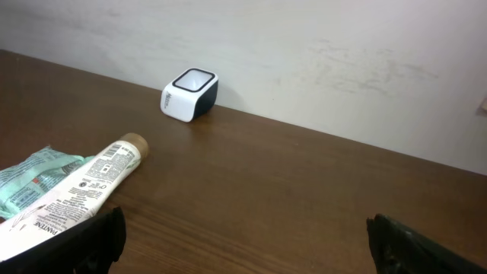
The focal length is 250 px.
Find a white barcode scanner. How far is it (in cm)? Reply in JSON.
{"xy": [188, 98], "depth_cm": 52.6}
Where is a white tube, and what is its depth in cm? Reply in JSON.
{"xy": [71, 202], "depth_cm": 26.6}
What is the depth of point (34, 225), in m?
0.235
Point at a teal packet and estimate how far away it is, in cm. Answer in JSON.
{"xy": [29, 178], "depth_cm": 27.0}
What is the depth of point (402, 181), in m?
0.482
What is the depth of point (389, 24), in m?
0.489
